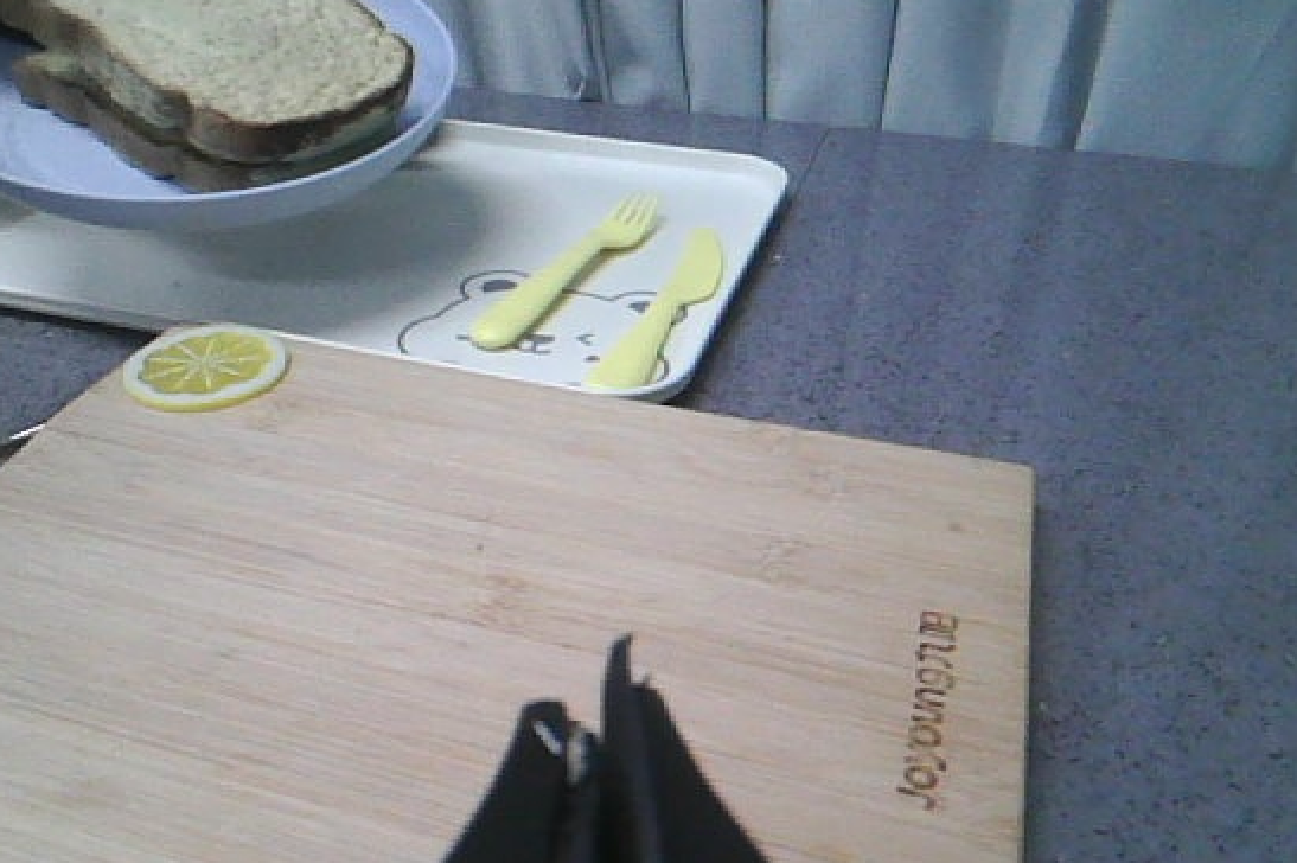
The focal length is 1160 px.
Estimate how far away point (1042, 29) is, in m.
0.637
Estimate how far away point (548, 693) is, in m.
0.300
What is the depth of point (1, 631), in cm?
32.0
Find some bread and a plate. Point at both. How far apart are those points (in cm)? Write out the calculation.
Bread: pixel (193, 36), depth ≈ 48.9 cm
Plate: pixel (29, 155), depth ≈ 49.8 cm
Offset across the image ≈ 8.6 cm
Depth offset = 49.8 − 48.9 = 0.9 cm
Total distance = √(offset across the image² + depth offset²) = √(8.6² + 0.9²) = 8.6 cm
